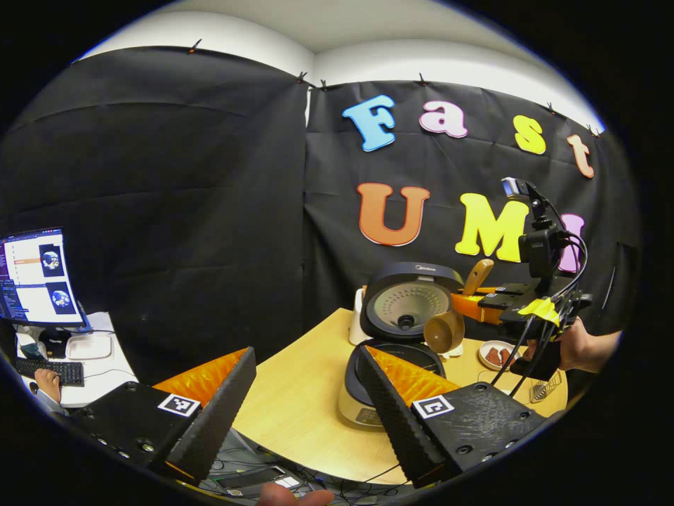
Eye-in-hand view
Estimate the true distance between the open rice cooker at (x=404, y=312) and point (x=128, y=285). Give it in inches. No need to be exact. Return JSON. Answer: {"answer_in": 33}
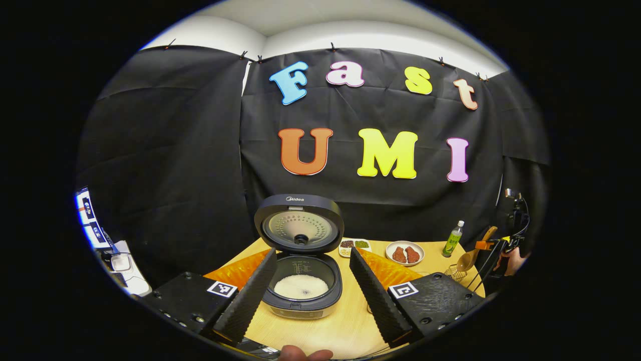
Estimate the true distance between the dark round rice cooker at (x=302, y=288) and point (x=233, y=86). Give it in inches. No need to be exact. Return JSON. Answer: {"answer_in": 48}
